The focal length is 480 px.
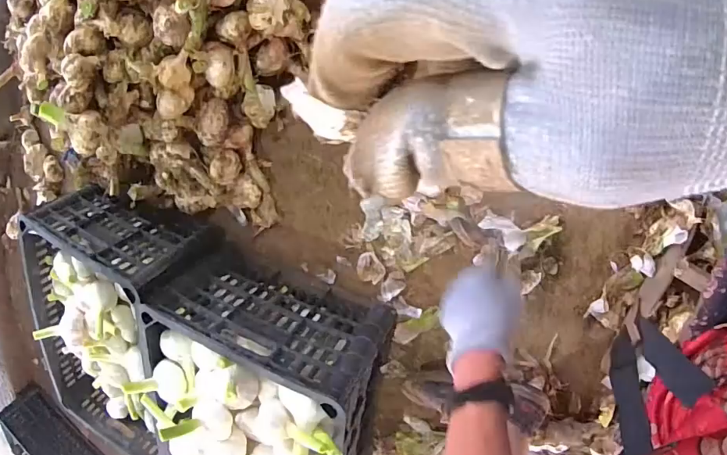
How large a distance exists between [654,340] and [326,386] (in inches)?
13.86

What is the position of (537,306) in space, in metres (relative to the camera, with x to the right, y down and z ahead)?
(0.236, 0.114, 0.632)

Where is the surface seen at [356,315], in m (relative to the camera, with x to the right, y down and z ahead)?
(-0.014, 0.123, 0.674)

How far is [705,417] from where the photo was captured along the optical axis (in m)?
0.241

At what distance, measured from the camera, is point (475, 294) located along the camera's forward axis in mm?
501

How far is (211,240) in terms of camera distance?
736mm

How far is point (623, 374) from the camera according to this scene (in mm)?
419

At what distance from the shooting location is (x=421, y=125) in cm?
9.3

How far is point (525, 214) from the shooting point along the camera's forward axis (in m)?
0.576

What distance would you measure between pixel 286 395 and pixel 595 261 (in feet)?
1.400

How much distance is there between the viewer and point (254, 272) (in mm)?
719

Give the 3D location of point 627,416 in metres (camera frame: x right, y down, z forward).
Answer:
(0.234, 0.189, 0.380)

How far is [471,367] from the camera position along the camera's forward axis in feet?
1.454

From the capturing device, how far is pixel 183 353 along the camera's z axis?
1.957 feet
